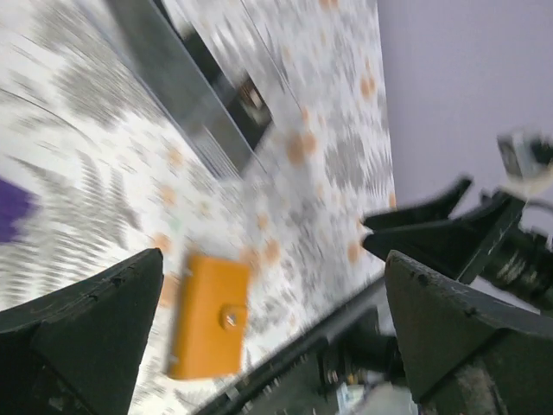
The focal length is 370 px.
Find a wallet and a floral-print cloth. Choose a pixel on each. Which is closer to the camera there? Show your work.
Wallet: pixel (213, 311), depth ~ 33.5 cm
Floral-print cloth: pixel (28, 98), depth ~ 23.6 cm
Compare the depths: 23.6 < 33.5
Closer to the camera: floral-print cloth
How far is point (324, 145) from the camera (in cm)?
54.8
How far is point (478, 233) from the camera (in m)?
0.293
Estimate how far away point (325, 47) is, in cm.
56.5
